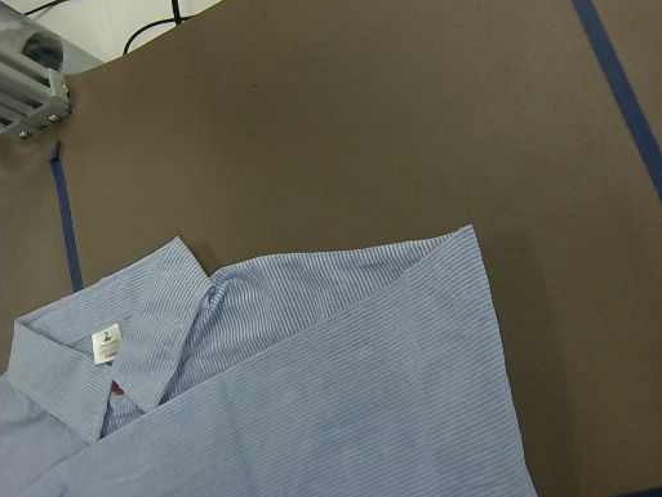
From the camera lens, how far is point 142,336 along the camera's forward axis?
419mm

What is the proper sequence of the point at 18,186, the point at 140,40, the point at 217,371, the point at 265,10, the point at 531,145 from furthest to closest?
1. the point at 140,40
2. the point at 18,186
3. the point at 265,10
4. the point at 217,371
5. the point at 531,145

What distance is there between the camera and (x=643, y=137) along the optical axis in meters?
0.335

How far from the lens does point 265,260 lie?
39.9 centimetres

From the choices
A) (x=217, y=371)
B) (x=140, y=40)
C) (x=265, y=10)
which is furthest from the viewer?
(x=140, y=40)

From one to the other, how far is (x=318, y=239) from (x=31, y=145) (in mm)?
279

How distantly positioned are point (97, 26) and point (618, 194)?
55.8 cm

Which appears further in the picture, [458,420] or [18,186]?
[18,186]

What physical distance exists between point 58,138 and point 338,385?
314 millimetres

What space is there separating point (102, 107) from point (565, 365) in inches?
15.39

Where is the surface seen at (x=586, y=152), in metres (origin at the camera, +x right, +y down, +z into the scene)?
(0.145, -0.054, 0.343)

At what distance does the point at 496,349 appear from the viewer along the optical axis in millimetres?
332

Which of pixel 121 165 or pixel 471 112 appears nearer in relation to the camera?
pixel 471 112

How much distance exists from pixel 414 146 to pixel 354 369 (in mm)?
145

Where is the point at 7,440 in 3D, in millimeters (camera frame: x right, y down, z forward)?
(-251, 149, 455)

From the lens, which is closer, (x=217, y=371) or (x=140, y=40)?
(x=217, y=371)

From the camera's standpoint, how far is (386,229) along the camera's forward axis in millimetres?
378

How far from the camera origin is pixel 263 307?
39.6cm

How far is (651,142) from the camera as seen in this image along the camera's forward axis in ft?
1.092

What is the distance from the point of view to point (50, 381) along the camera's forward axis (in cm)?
44.5

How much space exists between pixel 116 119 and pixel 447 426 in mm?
340

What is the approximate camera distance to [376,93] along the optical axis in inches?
15.64

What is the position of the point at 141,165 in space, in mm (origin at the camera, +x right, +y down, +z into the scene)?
(-145, -63, 456)
